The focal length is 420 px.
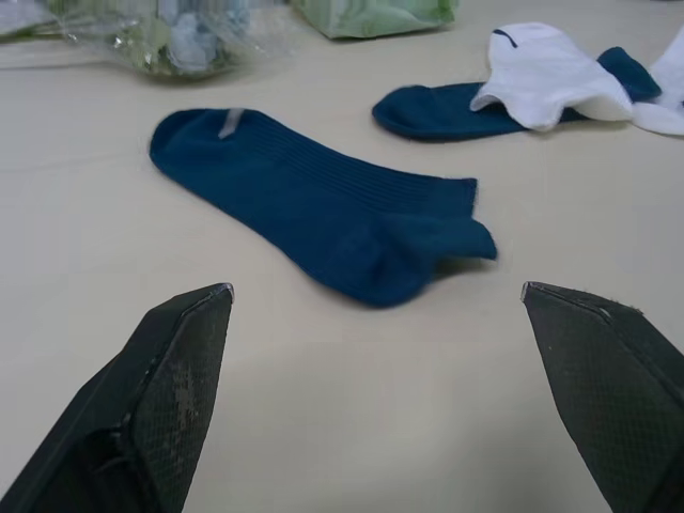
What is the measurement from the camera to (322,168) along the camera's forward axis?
0.229 meters

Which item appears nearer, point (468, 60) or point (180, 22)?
point (180, 22)

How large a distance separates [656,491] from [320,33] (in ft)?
1.617

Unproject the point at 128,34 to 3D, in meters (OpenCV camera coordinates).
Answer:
(-0.162, -0.170, 0.320)

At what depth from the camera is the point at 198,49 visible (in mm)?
319

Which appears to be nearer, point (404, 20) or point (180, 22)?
point (180, 22)

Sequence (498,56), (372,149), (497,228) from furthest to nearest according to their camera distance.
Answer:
(498,56), (372,149), (497,228)

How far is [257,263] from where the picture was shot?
7.00 inches

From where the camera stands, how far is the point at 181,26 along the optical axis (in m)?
0.306

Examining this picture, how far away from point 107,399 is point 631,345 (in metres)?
0.078

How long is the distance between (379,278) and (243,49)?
0.285 meters

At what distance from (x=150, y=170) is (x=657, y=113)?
0.318 meters

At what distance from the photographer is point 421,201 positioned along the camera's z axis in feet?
0.675

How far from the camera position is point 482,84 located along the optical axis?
1.054ft

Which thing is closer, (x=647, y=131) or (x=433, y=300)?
(x=433, y=300)

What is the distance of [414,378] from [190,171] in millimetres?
165

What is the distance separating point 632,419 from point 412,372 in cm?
7.6

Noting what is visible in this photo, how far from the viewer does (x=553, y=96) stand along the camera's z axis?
0.278m

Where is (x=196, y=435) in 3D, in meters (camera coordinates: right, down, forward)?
(-0.026, 0.032, 0.076)

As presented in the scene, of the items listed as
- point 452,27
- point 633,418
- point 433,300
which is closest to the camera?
point 633,418

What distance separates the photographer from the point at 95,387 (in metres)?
0.061

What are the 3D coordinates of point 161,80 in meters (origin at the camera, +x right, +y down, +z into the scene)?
(-0.150, -0.148, 0.353)

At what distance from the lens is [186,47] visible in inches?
12.41
